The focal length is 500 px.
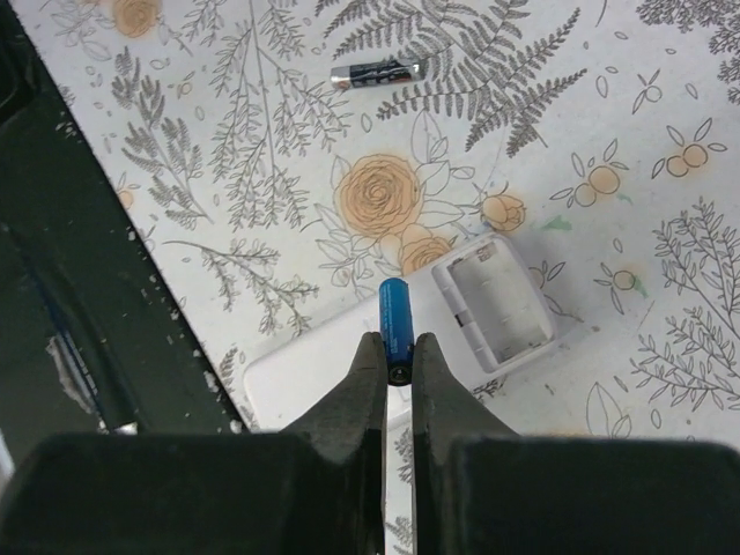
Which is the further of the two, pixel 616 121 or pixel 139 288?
pixel 139 288

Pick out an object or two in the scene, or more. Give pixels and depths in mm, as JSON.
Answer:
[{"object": "dark battery", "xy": [375, 75], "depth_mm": 230}, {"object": "blue battery", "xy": [396, 315], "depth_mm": 153}]

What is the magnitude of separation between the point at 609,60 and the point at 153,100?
226 mm

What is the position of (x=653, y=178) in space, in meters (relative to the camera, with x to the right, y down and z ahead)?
(0.118, -0.041, 0.200)

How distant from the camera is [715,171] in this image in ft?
0.634

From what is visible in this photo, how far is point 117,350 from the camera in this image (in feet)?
0.866

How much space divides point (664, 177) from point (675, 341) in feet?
0.222

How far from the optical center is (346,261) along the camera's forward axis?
0.768 ft

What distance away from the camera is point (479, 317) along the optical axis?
0.211 metres

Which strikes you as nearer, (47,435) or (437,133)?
(437,133)

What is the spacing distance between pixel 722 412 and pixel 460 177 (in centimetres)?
14.3

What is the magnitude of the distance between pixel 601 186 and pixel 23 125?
1.013 ft

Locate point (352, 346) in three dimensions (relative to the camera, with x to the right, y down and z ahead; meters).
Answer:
(-0.007, 0.029, 0.211)

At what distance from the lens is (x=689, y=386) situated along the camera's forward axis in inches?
7.46

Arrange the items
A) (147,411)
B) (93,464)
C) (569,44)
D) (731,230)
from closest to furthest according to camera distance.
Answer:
1. (93,464)
2. (731,230)
3. (569,44)
4. (147,411)

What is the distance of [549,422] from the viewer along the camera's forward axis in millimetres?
203

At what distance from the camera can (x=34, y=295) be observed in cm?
27.8

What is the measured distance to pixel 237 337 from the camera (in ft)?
0.808
